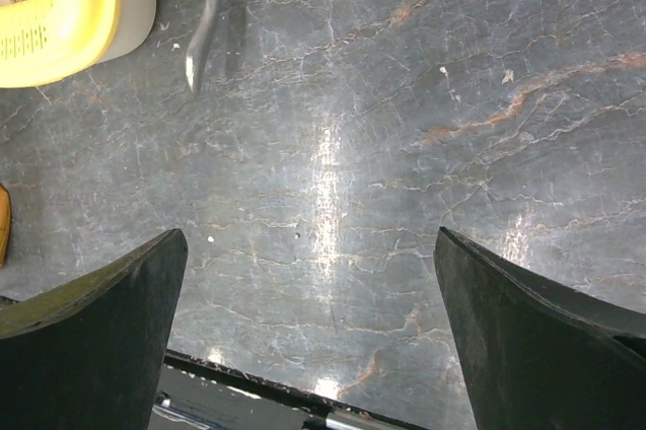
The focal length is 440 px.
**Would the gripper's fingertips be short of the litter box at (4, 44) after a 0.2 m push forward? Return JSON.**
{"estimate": true}

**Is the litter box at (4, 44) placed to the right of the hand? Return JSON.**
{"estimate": false}

